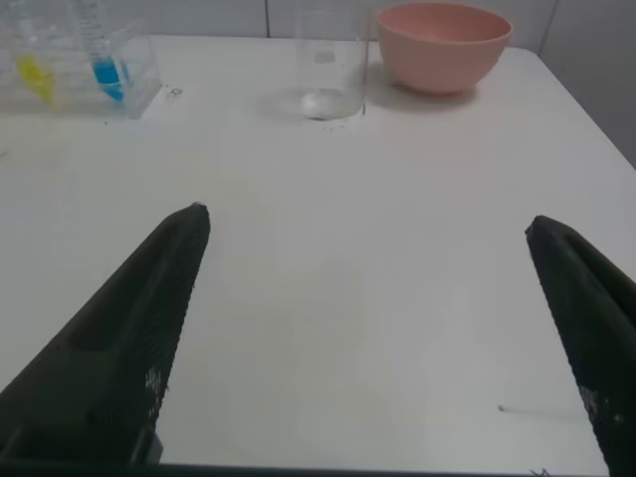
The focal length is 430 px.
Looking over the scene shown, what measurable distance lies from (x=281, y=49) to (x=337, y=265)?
421mm

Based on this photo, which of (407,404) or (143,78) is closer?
(407,404)

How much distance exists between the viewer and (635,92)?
25.37 inches

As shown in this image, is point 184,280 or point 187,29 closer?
point 184,280

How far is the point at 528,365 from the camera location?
0.237 m

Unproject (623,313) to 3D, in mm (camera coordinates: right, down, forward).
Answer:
(62, 15, 85)

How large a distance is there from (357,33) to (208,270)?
28.6 cm

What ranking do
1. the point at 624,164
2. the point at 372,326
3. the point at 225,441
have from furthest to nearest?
the point at 624,164, the point at 372,326, the point at 225,441

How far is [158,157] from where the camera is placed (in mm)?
396

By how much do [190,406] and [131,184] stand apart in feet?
0.703

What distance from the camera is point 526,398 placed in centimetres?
22.2

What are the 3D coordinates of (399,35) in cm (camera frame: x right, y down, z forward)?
(8.3, -20.6, 43.3)

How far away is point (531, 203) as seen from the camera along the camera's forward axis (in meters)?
0.347

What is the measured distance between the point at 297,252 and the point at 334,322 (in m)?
0.066

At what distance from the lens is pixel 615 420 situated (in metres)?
0.080

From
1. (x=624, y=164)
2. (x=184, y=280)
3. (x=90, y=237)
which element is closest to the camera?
(x=184, y=280)

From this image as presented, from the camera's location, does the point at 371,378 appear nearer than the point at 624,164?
Yes

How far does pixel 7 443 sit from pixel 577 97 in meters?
0.785

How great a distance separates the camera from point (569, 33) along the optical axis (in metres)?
0.596

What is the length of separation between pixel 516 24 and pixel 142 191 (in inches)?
22.01

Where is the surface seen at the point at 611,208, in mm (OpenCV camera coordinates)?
(241, -24, 343)

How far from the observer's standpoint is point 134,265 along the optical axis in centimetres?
9.4

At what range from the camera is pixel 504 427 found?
211mm
